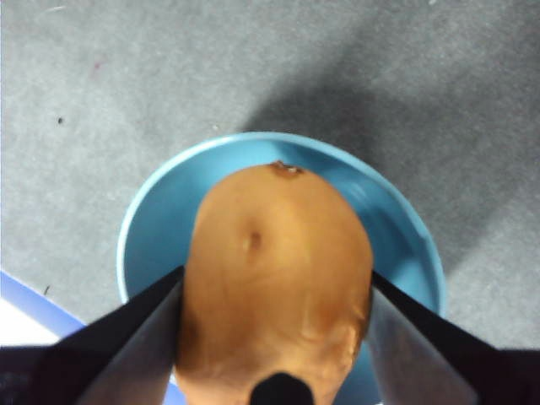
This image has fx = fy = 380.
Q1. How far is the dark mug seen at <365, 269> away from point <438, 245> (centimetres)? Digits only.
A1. not in this picture

Q2. So how far away from us is the potato seen at <275, 278> in this picture (centimetres)? Digits only.
A2. 8.9

Q3. Distance from point <494, 237> to point <28, 29> (centimetres)? Digits only.
A3. 23.6

Q4. Locate the blue bowl with one point.
A4. <152, 228>

